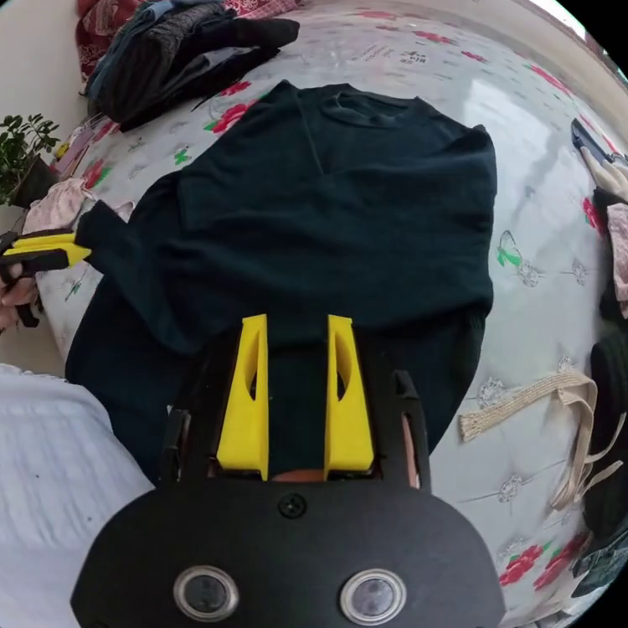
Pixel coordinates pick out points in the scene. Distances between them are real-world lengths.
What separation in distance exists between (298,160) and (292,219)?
124 millimetres

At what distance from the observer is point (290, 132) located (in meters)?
0.353

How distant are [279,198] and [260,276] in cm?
12.6

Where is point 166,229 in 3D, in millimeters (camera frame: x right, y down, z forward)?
(-246, -148, 333)

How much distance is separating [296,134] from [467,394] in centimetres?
47.4

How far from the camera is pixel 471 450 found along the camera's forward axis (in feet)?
0.738

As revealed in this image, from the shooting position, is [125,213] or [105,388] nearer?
[105,388]

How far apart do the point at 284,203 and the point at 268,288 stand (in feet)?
0.433

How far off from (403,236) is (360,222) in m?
0.058

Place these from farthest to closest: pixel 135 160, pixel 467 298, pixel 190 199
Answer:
pixel 135 160 > pixel 190 199 > pixel 467 298

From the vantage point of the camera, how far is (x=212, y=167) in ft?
1.163

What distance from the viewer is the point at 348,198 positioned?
0.305 metres

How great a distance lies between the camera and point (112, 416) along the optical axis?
0.265 metres

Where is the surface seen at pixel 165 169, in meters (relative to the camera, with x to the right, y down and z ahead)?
(-0.325, -0.336, 0.406)

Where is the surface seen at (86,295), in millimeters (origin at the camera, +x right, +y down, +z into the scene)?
(-497, -46, 361)

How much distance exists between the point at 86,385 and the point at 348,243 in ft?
1.622

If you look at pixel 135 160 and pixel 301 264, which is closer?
pixel 301 264

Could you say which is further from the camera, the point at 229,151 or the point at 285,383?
the point at 229,151

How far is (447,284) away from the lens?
0.255 m

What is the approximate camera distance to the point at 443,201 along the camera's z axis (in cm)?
29.1

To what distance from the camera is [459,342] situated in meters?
0.245

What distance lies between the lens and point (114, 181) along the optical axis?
1.477 ft

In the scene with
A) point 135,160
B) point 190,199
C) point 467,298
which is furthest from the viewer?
point 135,160
